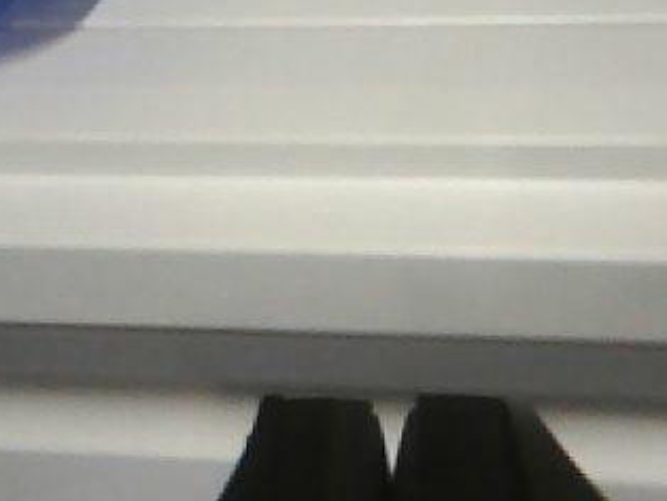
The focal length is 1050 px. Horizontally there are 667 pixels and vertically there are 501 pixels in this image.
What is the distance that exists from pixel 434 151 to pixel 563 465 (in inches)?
5.16

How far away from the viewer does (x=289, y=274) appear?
0.21 meters

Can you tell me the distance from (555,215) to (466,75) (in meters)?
0.05

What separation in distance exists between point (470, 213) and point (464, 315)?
2.1 cm

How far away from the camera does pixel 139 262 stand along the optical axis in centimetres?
21.5

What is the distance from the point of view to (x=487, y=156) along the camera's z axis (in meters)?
0.22

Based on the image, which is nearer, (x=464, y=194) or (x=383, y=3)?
(x=464, y=194)

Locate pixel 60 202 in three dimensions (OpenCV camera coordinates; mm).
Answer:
(-56, -10, 222)

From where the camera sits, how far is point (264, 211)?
214 millimetres

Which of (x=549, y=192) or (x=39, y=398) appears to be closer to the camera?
(x=549, y=192)

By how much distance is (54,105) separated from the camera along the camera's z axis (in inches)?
9.93

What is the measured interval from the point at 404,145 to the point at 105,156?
0.214ft

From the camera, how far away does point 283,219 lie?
0.694 feet

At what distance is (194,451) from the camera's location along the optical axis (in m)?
0.26

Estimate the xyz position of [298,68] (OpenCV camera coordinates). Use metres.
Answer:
(-0.008, -0.044, 0.253)

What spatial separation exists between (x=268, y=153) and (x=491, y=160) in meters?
0.05

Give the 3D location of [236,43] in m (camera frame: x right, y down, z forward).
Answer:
(-0.024, -0.053, 0.265)

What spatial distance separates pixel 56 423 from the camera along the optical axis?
25.9 cm

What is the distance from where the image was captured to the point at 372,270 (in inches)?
8.12

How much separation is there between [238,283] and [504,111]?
7.1 cm
